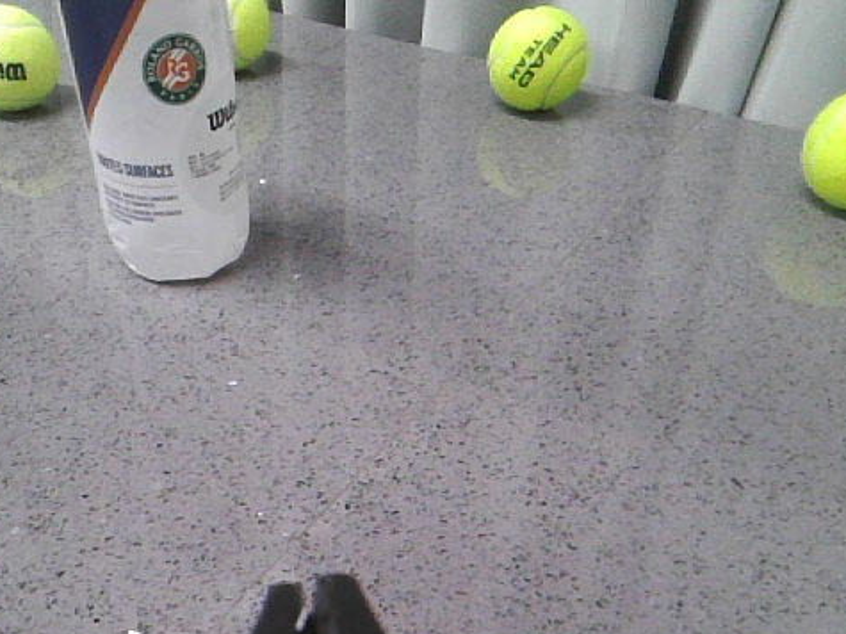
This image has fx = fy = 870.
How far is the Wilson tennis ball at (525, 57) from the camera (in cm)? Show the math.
Physical size ~ 6.5 cm
Edge pixels: (487, 57), (588, 57)
Size in pixels = 588 - 487 = 101 px
Distance from the camera = focal length * physical size / size in pixels = 870 * 6.5 / 101 = 56.0 cm
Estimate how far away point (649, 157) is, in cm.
56.0
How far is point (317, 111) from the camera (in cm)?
61.6
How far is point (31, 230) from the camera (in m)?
0.491
